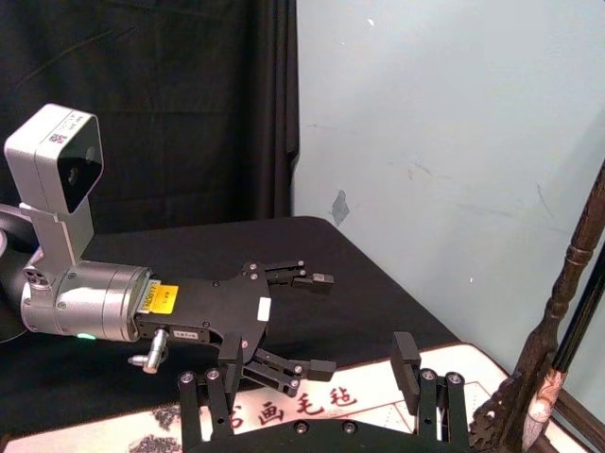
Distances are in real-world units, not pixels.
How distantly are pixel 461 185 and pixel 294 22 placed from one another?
58.0 centimetres

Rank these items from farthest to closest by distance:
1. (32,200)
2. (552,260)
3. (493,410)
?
(552,260) → (493,410) → (32,200)

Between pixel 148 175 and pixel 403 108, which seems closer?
pixel 403 108

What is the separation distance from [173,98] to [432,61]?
0.558 metres

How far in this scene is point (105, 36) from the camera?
0.704m

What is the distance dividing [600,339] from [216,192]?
2.585 feet

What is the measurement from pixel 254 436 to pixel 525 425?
24.6 centimetres

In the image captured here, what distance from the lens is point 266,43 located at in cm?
80.6

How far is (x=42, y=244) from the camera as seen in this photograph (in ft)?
0.716

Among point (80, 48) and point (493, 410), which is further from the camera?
point (80, 48)

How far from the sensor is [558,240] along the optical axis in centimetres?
34.4

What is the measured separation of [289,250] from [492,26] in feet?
1.411

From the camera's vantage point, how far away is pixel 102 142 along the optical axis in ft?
2.513

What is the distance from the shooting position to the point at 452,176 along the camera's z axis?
457mm

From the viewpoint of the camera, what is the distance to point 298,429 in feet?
0.332

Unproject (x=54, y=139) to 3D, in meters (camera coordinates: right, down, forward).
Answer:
(-0.113, -0.041, 0.170)

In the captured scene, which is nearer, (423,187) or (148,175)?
(423,187)

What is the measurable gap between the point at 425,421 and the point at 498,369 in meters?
0.349

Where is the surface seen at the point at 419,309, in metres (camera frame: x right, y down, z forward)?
(0.165, 0.114, 0.513)

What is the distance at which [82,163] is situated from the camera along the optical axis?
0.191 meters

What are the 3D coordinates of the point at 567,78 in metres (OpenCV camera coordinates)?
(0.233, -0.129, 0.321)

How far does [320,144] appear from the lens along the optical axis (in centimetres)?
78.6

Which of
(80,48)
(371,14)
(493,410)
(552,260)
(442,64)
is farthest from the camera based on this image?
(80,48)
